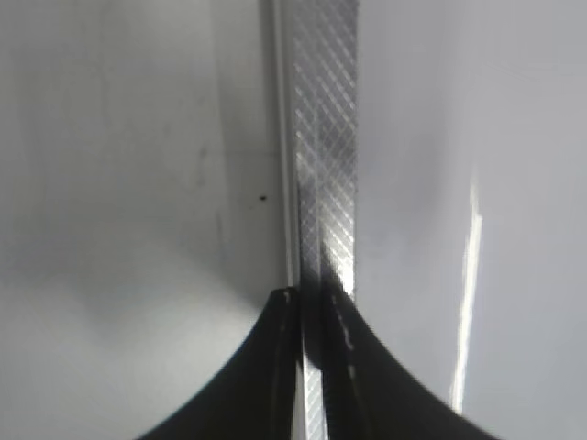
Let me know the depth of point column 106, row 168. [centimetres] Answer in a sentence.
In this image, the depth of point column 106, row 168 is roughly 10.6 centimeters.
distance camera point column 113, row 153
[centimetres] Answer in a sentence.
From where the picture was taken, point column 113, row 153 is about 10.6 centimeters away.
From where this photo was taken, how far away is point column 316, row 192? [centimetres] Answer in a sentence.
From where the picture was taken, point column 316, row 192 is about 10.9 centimeters away.
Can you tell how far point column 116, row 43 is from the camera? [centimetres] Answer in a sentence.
Judging by eye, point column 116, row 43 is 9.9 centimeters from the camera.
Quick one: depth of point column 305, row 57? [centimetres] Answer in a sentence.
The scene depth at point column 305, row 57 is 10.0 centimeters.
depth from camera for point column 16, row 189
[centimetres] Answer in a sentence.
The scene depth at point column 16, row 189 is 10.3 centimeters.
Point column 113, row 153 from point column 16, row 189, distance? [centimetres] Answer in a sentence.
The direct distance between point column 113, row 153 and point column 16, row 189 works out to 2.3 centimeters.
